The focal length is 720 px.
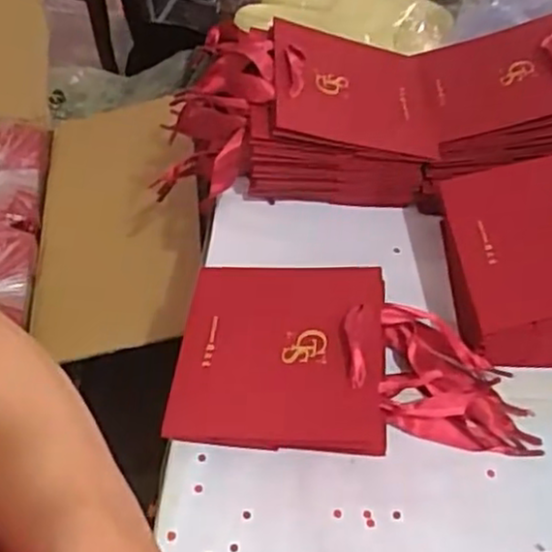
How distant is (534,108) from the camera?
58.6 centimetres

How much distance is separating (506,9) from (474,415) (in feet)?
1.395

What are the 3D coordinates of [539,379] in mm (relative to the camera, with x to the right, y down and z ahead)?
(195, 76, 532)

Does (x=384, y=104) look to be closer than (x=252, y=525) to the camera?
No

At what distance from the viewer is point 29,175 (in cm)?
89.5

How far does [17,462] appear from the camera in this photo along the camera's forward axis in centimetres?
29.8

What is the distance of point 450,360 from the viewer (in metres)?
0.534

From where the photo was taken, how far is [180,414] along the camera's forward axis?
0.485 meters

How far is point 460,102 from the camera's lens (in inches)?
24.63

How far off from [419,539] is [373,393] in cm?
9.3

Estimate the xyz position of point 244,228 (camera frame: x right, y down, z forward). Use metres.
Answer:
(-0.027, -0.042, 0.633)

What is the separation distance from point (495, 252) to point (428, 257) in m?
0.105

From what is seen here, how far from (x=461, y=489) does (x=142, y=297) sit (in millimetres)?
423

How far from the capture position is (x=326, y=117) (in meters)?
0.584

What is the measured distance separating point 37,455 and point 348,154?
1.184 feet

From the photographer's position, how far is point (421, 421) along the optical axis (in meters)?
0.500

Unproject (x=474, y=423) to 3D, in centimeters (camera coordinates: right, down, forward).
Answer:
(13.8, 10.3, 50.5)

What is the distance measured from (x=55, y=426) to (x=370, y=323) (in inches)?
10.27

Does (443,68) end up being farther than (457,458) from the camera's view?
Yes

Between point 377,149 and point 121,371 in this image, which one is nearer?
point 377,149

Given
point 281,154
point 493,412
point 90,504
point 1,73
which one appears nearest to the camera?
point 90,504

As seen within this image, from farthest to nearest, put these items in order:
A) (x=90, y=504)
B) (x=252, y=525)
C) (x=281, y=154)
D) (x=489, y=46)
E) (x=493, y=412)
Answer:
(x=489, y=46) → (x=281, y=154) → (x=493, y=412) → (x=252, y=525) → (x=90, y=504)

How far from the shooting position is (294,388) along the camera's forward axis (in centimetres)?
49.0
